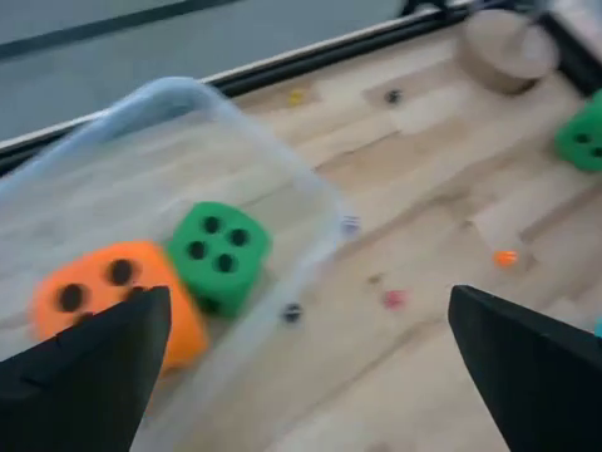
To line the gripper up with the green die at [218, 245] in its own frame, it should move 6cm left and 7cm down.
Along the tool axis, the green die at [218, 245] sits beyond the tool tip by 21cm.
